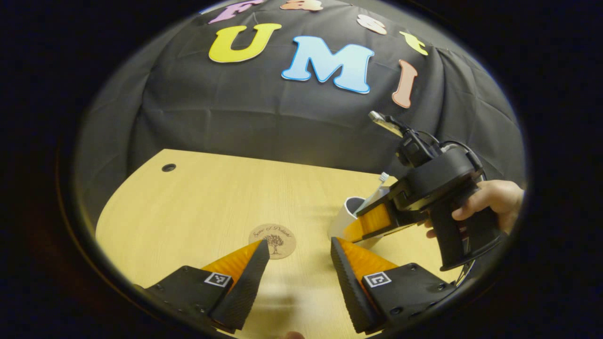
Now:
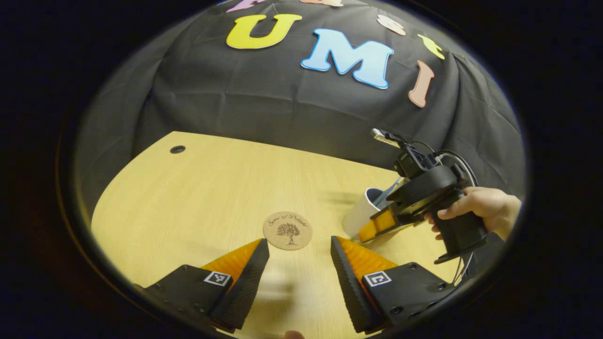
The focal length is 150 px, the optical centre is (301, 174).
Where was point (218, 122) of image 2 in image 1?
[206, 138]
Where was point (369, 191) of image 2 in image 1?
[350, 200]
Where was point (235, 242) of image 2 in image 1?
[223, 253]
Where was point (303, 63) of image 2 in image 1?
[284, 74]
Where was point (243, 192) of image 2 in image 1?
[230, 207]
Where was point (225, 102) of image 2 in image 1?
[212, 118]
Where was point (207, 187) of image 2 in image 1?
[197, 203]
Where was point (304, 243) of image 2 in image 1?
[288, 252]
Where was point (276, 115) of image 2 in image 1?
[261, 129]
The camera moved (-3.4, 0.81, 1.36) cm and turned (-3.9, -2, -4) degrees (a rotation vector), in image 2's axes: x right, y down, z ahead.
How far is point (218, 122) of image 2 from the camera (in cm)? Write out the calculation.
Match in image 1: (206, 138)
Lens distortion: too large to triangulate
Depth ≈ 63.4 cm
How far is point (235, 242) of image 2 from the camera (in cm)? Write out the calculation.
Match in image 1: (223, 253)
Lens distortion: too large to triangulate
Depth ≈ 22.9 cm
